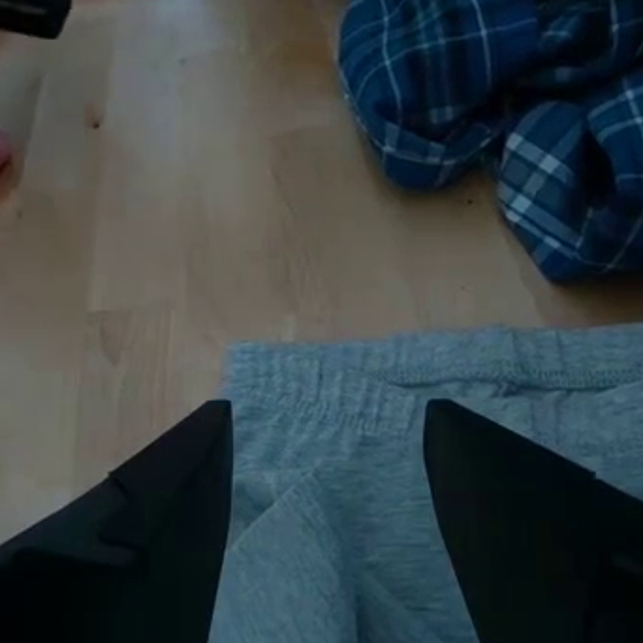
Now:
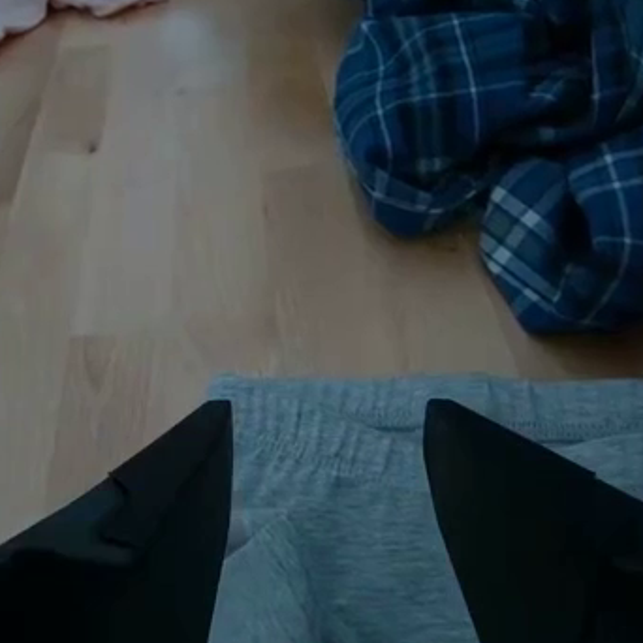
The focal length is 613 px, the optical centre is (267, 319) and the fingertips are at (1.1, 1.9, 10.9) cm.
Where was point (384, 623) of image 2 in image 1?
[417, 578]
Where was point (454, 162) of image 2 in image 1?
[466, 110]
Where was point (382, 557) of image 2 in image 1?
[412, 512]
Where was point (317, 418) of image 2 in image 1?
[339, 378]
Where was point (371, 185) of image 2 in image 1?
[381, 139]
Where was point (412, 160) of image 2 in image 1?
[423, 111]
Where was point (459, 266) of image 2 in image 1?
[477, 217]
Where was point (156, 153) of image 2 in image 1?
[161, 124]
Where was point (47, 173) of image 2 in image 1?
[53, 153]
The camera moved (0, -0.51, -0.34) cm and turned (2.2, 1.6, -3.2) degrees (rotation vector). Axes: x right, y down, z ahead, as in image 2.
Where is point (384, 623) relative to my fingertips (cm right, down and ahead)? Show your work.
Same point in image 1: (417, 578)
Lens distortion: small, but the shift is too small to rely on once the turn is undone
Estimated depth ~ 17.5 cm
Right of the camera = (x - centre x) * depth / focal length = (384 - 267) * 17.5 / 613 = 3.3 cm
Down from the camera = (y - centre y) * depth / focal length = (623 - 319) * 17.5 / 613 = 8.7 cm
From the fingertips = (right, down, depth) - fingertips = (3.3, 8.7, 17.5) - (1.1, 1.9, 10.9) = (2.2, 6.8, 6.6) cm
Would the fingertips close on that exact spot? no
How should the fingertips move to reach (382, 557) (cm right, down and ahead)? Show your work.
Same point in image 1: (412, 512)
Lens distortion: small
Corrected for the turn = (412, 512) rotated by (-2.2, -1.6, 3.2) degrees = (384, 544)
Disparity in y = 544 - 557 = -13 px
Pixels from centre = 544 - 319 = 225 px
Depth = (focal length * move down - pixels from centre * move ahead) / disparity = (613 * (-0.51) - 225 * (-0.34)) / (-13) = (-312.63 - (-76.5)) / (-13) = -236.13 / (-13) = 18.2 cm
Right of the camera = (x - centre x) * depth / focal length = (382 - 267) * 18.2 / 613 = 3.4 cm
Down from the camera = (y - centre y) * depth / focal length = (557 - 319) * 18.2 / 613 = 7.1 cm
From the fingertips = (right, down, depth) - fingertips = (3.4, 7.1, 18.2) - (1.1, 1.9, 10.9) = (2.3, 5.2, 7.3) cm
Would the fingertips close on that exact spot? no
